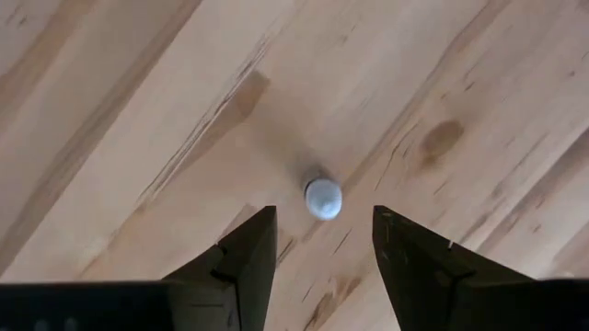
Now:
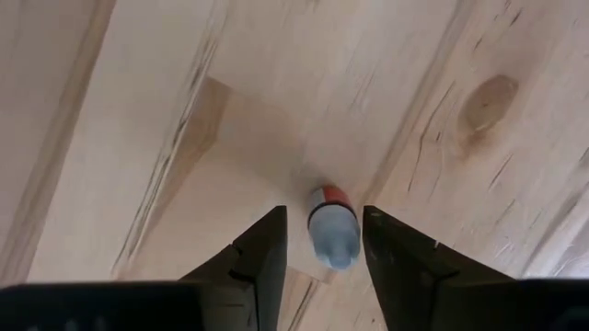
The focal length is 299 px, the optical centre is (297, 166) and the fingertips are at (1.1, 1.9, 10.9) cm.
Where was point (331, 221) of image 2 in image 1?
[323, 189]
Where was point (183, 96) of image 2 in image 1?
[232, 80]
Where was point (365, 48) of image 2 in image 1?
[370, 79]
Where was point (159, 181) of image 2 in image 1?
[196, 137]
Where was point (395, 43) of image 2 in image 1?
[390, 80]
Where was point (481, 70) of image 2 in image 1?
[442, 114]
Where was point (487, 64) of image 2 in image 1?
[446, 111]
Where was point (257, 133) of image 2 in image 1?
[279, 120]
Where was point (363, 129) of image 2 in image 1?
[355, 134]
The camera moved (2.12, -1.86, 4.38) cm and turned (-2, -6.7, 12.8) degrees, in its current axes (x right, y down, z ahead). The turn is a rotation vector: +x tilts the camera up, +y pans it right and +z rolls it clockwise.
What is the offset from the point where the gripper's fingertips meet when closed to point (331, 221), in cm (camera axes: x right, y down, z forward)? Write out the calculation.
In image 1: (323, 189)
Lens distortion: small
Corrected for the turn = (323, 189) rotated by (2, 6.7, -12.8) degrees = (362, 169)
Parallax in y = 169 - 221 = -52 px
Pixels from centre = 169 - 166 = 3 px
Depth = (focal length * move down - pixels from centre * move ahead) / parallax = (299 * (-1.86) - 3 * 4.38) / (-52) = (-556.14 - 13.14) / (-52) = -569.28 / (-52) = 10.9 cm
Right of the camera = (x - centre x) * depth / focal length = (331 - 297) * 10.9 / 299 = 1.2 cm
Down from the camera = (y - centre y) * depth / focal length = (221 - 166) * 10.9 / 299 = 2.0 cm
From the fingertips = (right, down, depth) - fingertips = (1.2, 2.0, 10.9) - (1.1, 1.9, 10.9) = (0.1, 0.1, 0.0) cm
Between the fingers? yes
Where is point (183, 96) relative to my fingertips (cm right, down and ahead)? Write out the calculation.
In image 1: (232, 80)
Lens distortion: small
Corrected for the turn = (232, 80) rotated by (2, 6.7, -12.8) degrees = (249, 83)
Parallax in x = 249 - 183 = 66 px
Pixels from centre = 249 - 297 = -48 px
Depth = (focal length * move right - pixels from centre * move ahead) / parallax = (299 * 2.12 - (-48) * 4.38) / 66 = (633.88 - (-210.24)) / 66 = 844.12 / 66 = 12.8 cm
Right of the camera = (x - centre x) * depth / focal length = (183 - 297) * 12.8 / 299 = -4.9 cm
Down from the camera = (y - centre y) * depth / focal length = (96 - 166) * 12.8 / 299 = -3.0 cm
From the fingertips = (right, down, depth) - fingertips = (-4.9, -3.0, 12.8) - (1.1, 1.9, 10.9) = (-6.0, -4.9, 1.9) cm
Between the fingers? no
